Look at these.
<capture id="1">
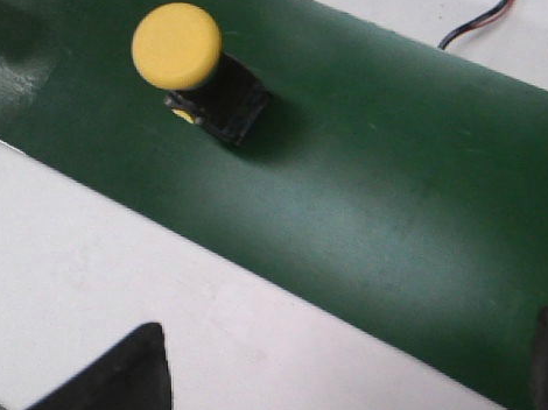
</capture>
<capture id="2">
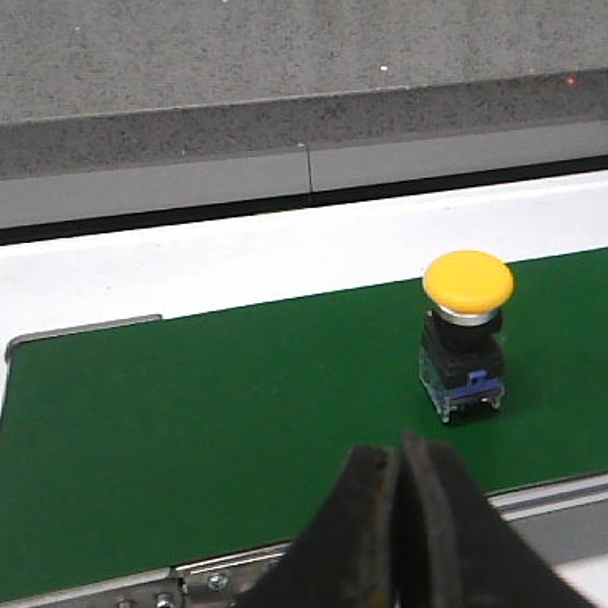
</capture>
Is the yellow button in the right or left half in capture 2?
right
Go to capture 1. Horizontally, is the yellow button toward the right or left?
left
